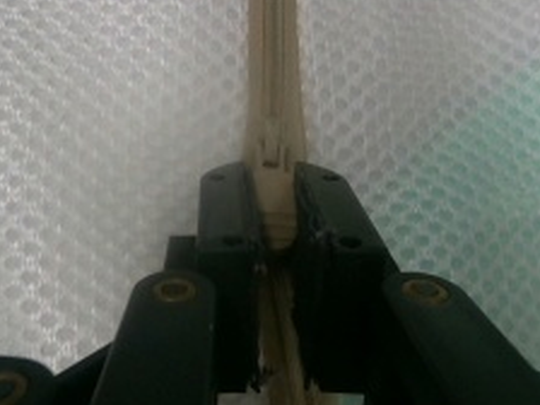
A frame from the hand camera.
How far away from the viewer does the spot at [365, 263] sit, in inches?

It's roughly 2.9 in from the lens.

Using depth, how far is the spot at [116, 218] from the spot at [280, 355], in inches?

I'd say 1.9 in.

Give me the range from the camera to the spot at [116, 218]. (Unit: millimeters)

Somewhere near 113 mm.

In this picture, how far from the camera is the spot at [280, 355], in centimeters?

9.1 cm.

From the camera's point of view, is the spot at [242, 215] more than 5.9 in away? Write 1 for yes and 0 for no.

0

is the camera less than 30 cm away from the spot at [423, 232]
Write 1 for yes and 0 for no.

1

